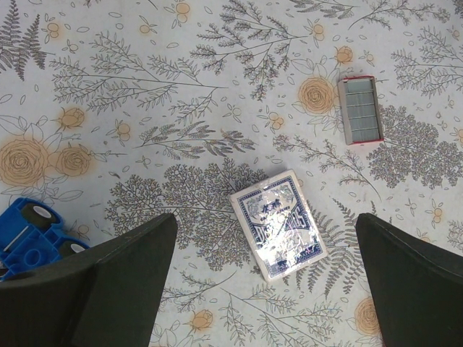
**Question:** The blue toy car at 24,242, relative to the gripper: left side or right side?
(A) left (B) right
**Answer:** (A) left

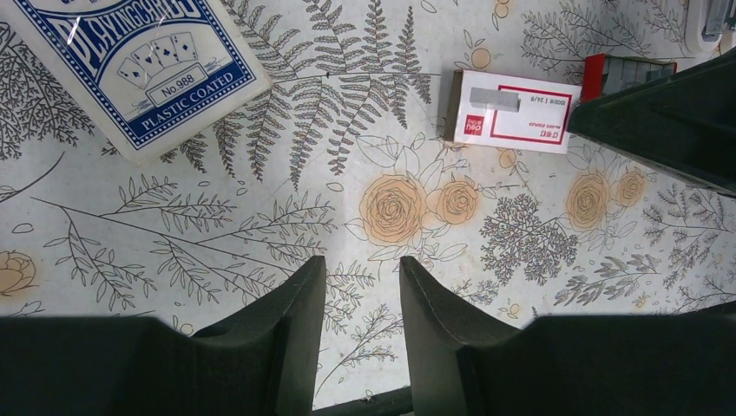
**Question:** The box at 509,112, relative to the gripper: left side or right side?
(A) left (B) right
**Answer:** (B) right

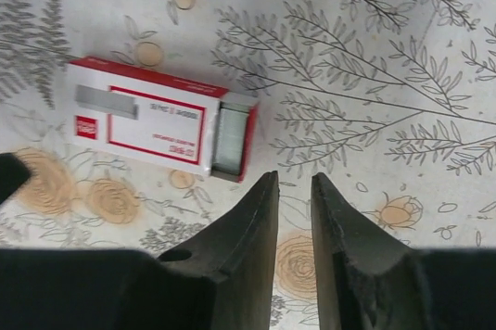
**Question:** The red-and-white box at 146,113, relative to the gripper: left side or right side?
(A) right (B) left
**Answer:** (B) left

